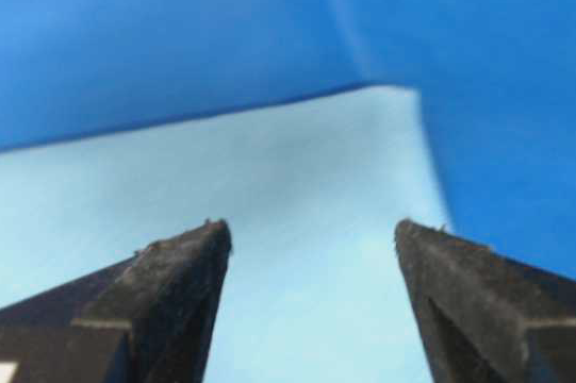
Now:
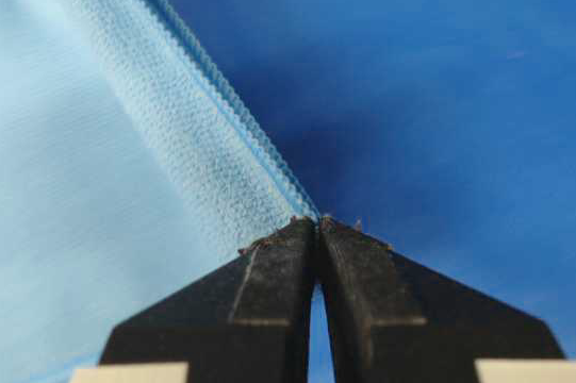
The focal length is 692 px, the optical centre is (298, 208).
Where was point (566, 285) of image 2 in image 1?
out of view
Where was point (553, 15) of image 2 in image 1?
out of view
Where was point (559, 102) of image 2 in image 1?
out of view
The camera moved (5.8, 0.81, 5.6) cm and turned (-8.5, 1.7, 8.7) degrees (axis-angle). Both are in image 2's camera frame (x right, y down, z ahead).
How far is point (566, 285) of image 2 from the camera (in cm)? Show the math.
In image 1: out of view, so can't triangulate
Depth ≈ 24.1 cm
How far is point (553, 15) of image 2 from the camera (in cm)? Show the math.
In image 1: out of view, so can't triangulate
Depth ≈ 25.8 cm
